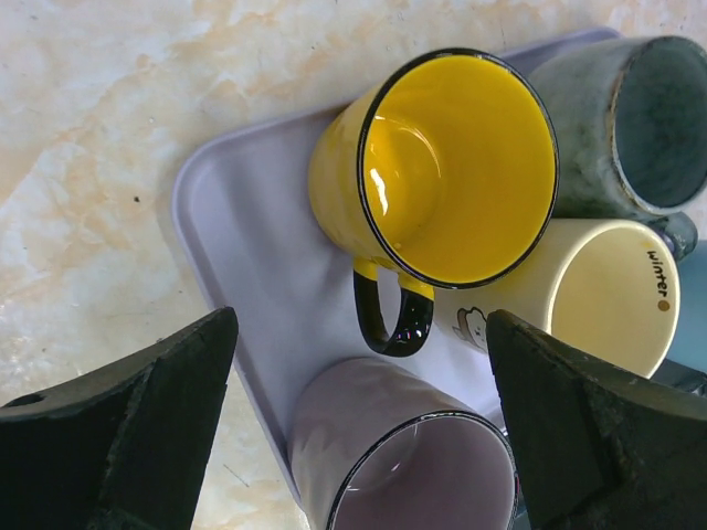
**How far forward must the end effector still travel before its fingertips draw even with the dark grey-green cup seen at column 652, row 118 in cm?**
13.2

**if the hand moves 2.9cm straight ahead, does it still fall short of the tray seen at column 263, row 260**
Yes

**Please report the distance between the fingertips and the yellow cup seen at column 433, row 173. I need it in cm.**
11.8

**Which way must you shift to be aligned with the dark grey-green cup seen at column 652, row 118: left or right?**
right

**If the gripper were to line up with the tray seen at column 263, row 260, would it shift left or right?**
left

